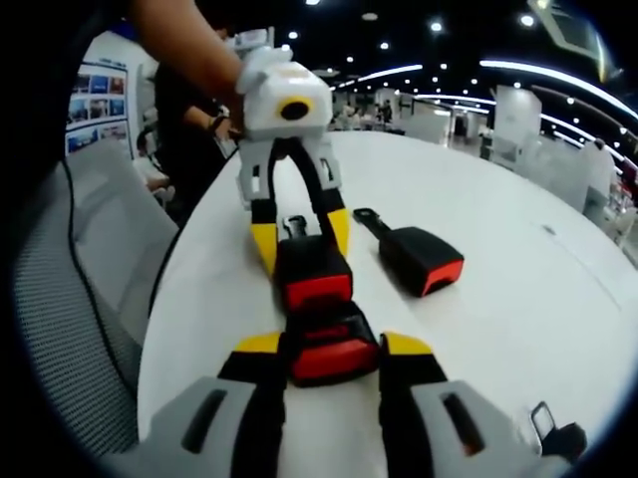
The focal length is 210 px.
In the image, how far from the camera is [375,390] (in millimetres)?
99

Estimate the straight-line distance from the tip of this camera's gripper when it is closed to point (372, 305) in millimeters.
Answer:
45

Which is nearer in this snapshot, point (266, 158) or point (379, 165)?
point (266, 158)

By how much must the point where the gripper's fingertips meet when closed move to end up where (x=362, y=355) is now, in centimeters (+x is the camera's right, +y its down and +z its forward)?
(1.4, -0.6, -3.0)

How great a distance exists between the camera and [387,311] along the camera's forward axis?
14.8 cm

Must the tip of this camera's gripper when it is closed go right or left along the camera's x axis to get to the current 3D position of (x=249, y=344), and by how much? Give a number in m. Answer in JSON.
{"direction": "left", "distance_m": 0.041}

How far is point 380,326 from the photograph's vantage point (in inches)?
5.42

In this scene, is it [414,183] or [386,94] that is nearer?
[414,183]

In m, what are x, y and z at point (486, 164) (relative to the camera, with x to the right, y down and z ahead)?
(0.753, -0.376, 0.723)

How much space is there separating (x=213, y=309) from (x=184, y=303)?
0.111 ft

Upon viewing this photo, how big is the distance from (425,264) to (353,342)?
0.082m

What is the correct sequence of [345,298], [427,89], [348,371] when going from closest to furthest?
[348,371] → [345,298] → [427,89]

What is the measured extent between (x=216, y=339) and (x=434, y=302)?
170 mm

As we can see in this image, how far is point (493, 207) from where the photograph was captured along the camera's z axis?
0.309 m

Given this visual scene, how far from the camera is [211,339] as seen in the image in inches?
5.01

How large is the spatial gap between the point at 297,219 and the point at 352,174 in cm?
23.2

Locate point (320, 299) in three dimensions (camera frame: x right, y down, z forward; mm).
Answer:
(-4, 35, 133)

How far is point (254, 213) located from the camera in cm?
16.9

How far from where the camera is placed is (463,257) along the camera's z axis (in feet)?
0.482

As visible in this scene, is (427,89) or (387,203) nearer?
(387,203)

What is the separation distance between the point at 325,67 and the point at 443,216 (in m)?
6.365

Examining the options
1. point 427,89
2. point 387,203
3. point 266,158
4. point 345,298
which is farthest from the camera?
point 427,89

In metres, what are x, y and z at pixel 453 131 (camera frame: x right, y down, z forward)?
(3.321, -2.961, 4.211)

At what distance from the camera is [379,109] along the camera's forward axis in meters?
4.857

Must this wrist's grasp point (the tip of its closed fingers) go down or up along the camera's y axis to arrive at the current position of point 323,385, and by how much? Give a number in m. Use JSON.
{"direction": "down", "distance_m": 0.021}

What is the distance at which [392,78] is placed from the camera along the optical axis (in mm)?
4375

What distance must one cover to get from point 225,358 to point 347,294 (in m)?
0.096
